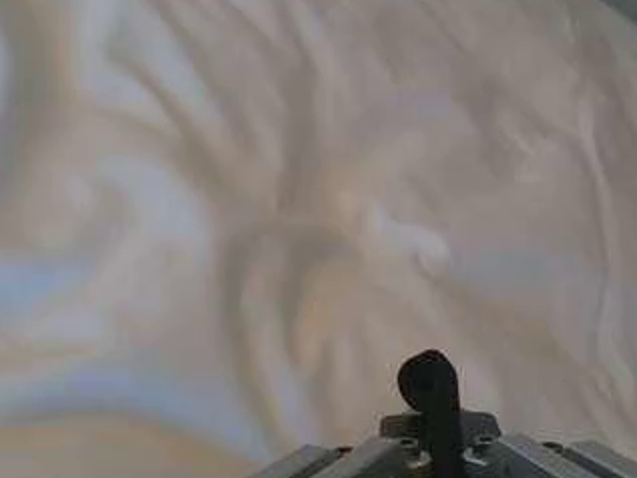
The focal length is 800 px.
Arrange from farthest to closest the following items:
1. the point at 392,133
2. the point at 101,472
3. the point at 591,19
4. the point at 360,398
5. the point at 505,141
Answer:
the point at 591,19 > the point at 505,141 > the point at 392,133 > the point at 360,398 > the point at 101,472

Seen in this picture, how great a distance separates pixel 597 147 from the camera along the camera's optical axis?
581mm

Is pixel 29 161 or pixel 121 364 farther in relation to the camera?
pixel 29 161

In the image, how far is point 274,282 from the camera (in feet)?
0.867

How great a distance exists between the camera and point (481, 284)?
1.128ft

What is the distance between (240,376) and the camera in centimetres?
22.7

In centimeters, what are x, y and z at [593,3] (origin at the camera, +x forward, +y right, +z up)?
(122.9, 43.7, 37.5)

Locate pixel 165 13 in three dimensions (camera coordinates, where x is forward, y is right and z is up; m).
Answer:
(0.366, -0.068, 0.102)

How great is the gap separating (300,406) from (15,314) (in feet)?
0.263

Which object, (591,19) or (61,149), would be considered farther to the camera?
(591,19)

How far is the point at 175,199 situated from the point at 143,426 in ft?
0.303

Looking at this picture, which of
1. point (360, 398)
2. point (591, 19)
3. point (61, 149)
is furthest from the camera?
point (591, 19)

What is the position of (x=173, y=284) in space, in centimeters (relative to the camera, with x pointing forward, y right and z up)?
(24.1, -4.3, -1.4)

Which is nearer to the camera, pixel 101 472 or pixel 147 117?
pixel 101 472

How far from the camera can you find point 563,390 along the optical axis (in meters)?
0.309

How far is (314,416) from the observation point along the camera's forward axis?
0.228m

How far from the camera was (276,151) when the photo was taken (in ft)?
1.119

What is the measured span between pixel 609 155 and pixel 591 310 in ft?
0.788

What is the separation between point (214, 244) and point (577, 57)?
617 mm

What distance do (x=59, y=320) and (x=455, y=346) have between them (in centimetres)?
14.0

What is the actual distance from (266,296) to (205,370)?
0.134 ft

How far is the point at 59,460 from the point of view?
0.186 metres

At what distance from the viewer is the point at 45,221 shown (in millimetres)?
242
